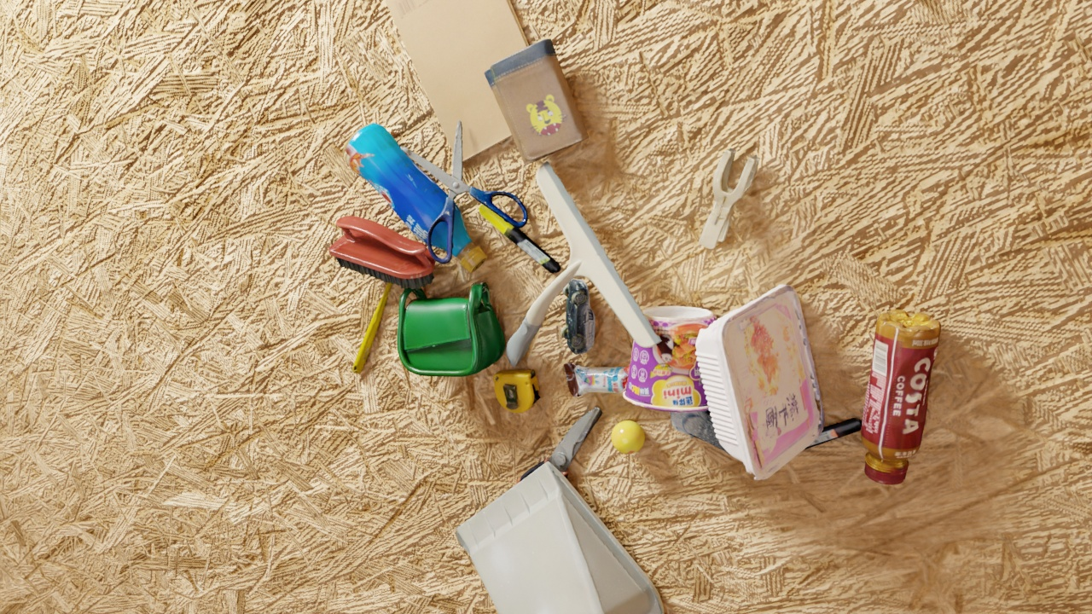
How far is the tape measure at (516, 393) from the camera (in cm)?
100.5
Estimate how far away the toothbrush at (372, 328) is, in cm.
108.3
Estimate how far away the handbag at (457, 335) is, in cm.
100.4
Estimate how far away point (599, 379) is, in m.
0.930
